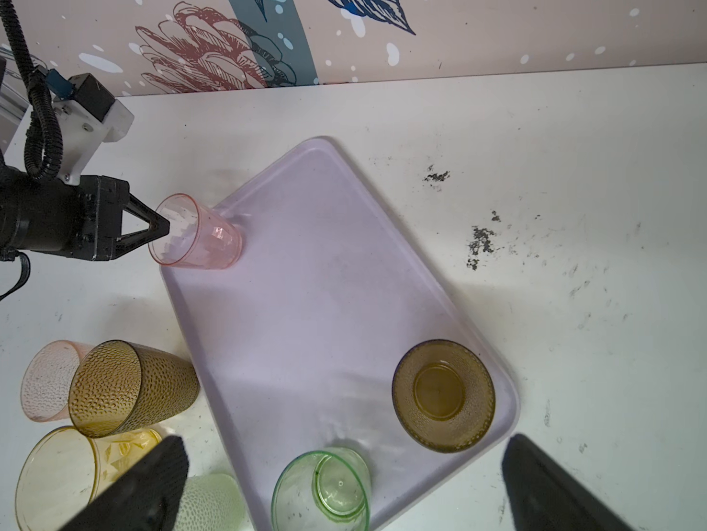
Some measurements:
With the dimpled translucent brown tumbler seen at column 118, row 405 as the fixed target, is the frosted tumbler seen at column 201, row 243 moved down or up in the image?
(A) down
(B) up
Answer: (A)
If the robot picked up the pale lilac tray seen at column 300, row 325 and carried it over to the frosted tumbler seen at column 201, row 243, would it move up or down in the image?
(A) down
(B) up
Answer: (B)
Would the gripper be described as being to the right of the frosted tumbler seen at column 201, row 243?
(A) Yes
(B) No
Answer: (A)
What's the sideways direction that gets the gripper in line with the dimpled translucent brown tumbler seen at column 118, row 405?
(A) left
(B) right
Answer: (A)
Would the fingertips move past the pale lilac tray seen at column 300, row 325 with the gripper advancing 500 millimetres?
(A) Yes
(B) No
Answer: (A)
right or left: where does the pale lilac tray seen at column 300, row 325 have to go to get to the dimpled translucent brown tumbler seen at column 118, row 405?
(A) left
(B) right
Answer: (A)
